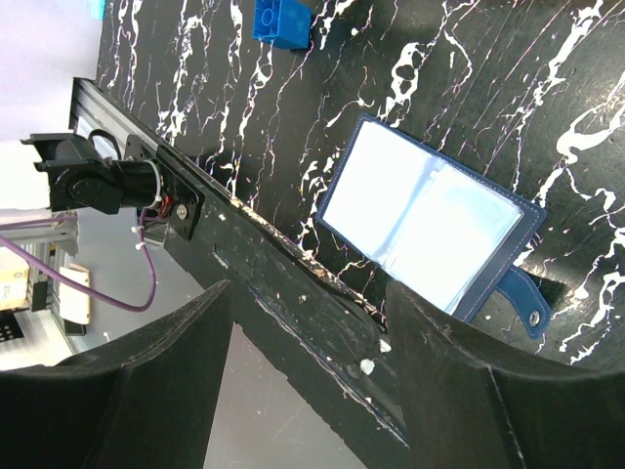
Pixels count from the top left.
Operator: The gripper needs to line up with the navy strap; what side-to-side move does that take?
Robot: right: 5.4 in
Operator: What depth does the camera see the navy strap at?
Robot: ~10.0 in
